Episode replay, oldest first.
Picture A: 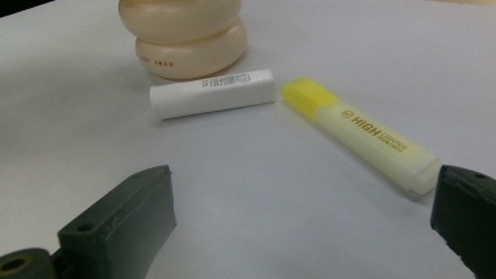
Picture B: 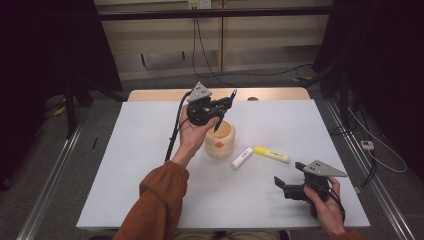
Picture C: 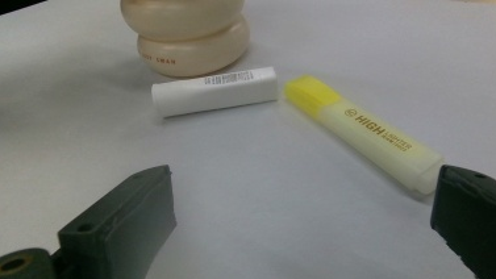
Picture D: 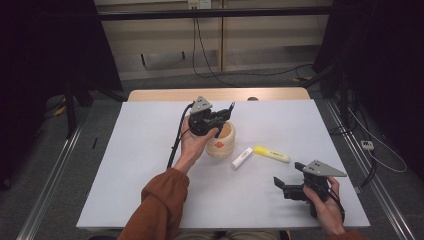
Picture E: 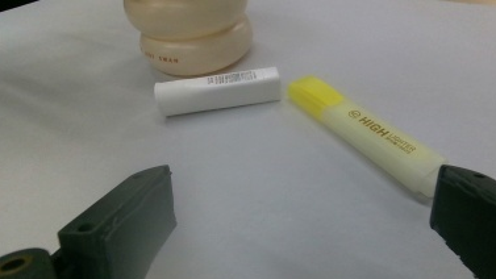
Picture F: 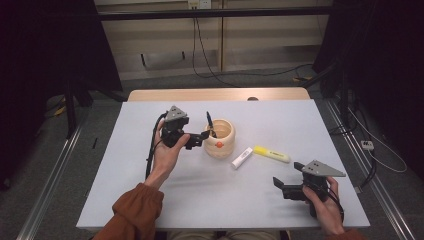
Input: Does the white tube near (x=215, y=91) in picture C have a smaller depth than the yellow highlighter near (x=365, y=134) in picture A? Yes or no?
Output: no
